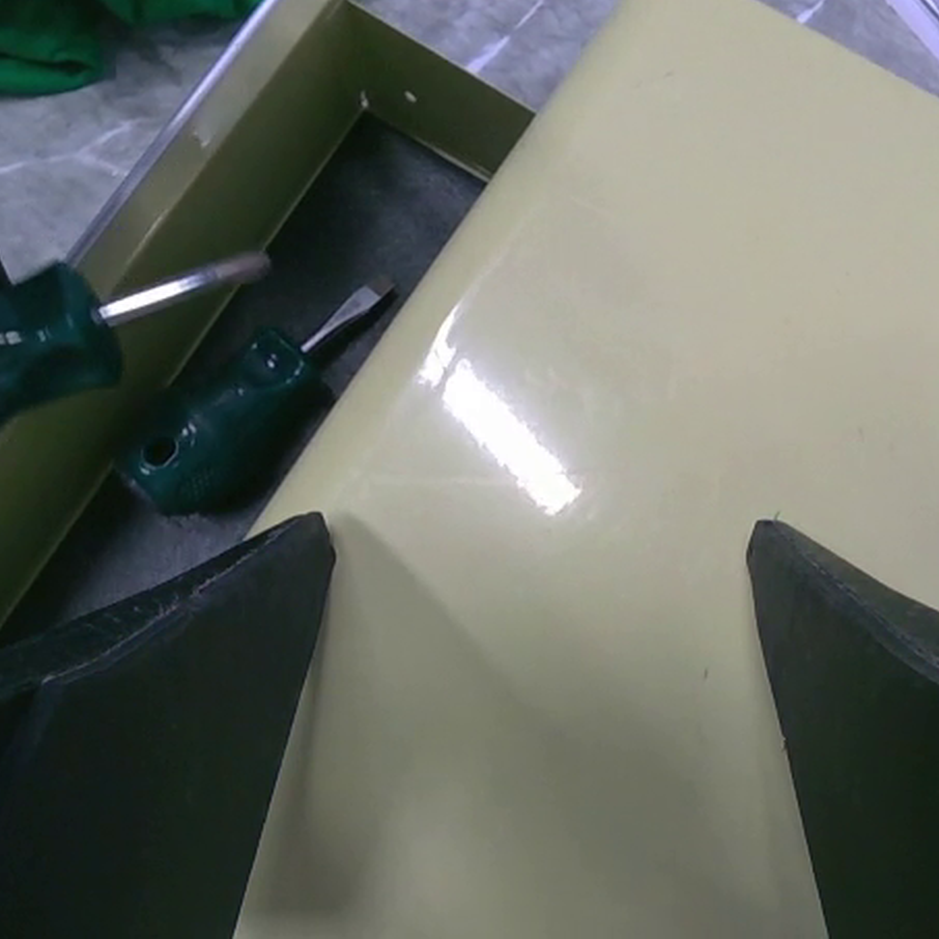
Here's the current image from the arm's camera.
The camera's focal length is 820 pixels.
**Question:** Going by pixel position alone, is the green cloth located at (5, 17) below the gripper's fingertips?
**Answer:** no

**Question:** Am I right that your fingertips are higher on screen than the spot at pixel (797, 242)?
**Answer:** no

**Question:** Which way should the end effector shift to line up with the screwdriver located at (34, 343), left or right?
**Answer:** left

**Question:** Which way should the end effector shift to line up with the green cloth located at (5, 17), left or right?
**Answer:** left

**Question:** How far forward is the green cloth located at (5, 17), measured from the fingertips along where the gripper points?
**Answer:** 24.6 cm

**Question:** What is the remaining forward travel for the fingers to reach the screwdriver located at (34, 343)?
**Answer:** 4.1 cm

